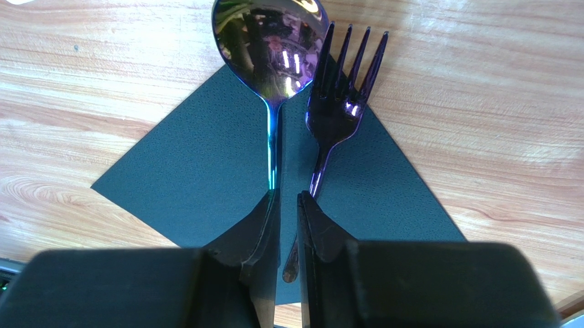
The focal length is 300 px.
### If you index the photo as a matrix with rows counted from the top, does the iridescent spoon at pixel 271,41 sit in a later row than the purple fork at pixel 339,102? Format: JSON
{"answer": "no"}

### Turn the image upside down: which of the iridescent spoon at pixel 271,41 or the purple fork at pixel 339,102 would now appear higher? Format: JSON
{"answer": "the purple fork"}

